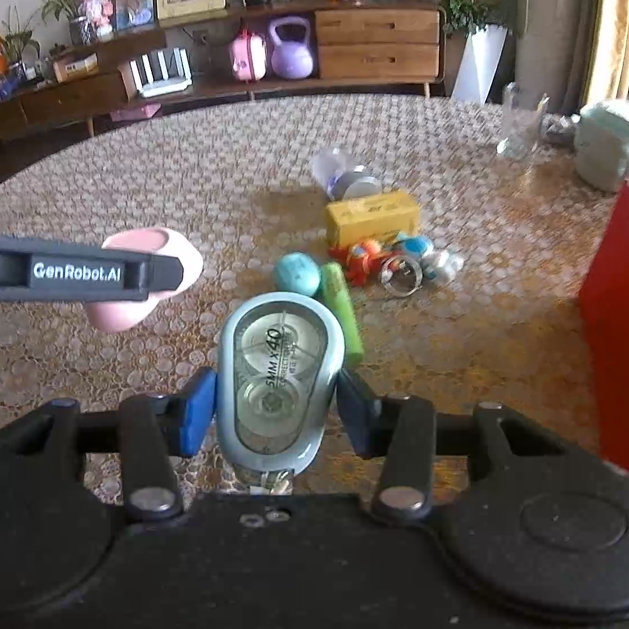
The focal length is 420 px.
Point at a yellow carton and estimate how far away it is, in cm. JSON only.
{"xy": [384, 215], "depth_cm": 31.6}
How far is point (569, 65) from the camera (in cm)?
125.9
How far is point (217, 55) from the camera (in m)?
1.763
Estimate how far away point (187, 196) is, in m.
0.427
